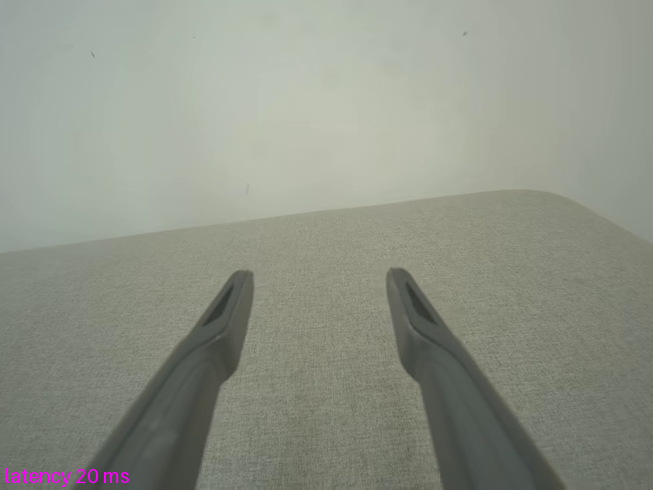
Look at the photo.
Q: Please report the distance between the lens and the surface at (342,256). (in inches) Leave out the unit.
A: 13.3
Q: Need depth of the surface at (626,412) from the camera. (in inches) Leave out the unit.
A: 6.7
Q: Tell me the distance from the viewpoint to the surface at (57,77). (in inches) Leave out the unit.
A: 21.8
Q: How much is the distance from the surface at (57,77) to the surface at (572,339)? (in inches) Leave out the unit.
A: 30.3
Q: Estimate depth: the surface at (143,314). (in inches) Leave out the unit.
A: 11.4
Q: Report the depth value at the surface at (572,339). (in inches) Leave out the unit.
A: 8.5
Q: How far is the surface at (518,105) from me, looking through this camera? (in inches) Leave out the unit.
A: 22.1
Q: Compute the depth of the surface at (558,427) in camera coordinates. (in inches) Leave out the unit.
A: 6.6
